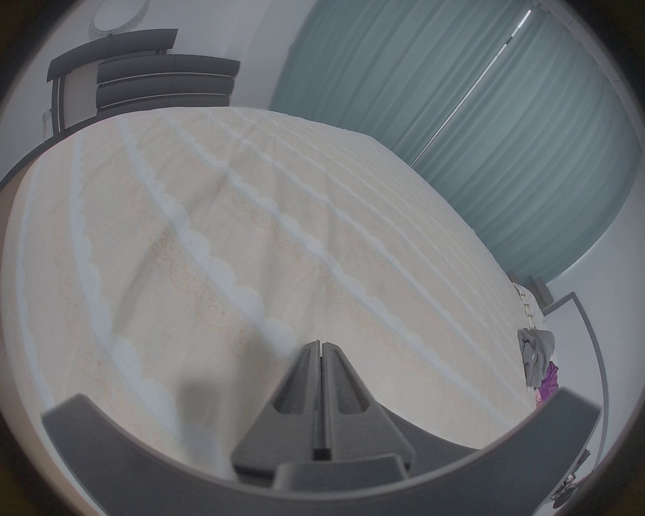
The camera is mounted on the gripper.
<question>Point <397, 237> and point <317, 148>: which of them is farther from the lens?</question>
<answer>point <317, 148></answer>
<question>Could you estimate how far point <344, 139> is from the camera? A rough figure will do. Spell it out.</question>
<answer>twenty-one inches</answer>
<question>What's the z-distance of point <412, 303> from the camera? A rough figure will do. Spell it out.</question>
<answer>seven inches</answer>
